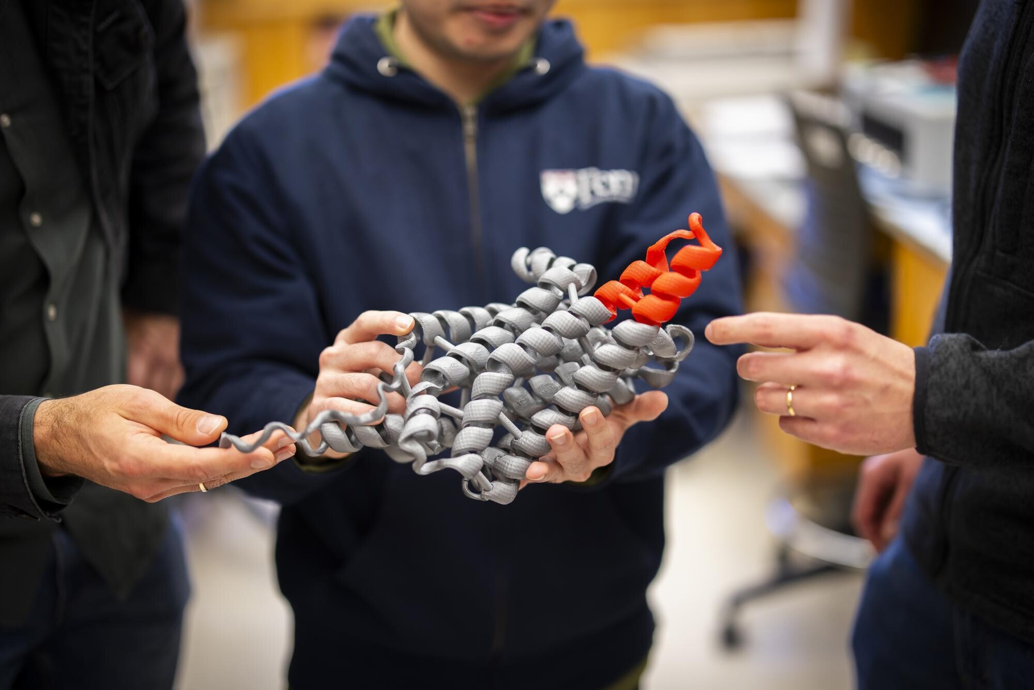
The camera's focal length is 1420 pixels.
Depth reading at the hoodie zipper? 119.7cm.
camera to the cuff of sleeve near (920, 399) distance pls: 97.0cm.
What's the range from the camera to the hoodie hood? 119.3cm.
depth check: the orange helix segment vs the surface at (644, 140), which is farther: The surface at (644, 140).
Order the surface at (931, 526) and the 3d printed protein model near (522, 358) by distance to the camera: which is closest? The 3d printed protein model near (522, 358).
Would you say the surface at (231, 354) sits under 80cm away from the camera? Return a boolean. False
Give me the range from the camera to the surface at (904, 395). 97.2cm.
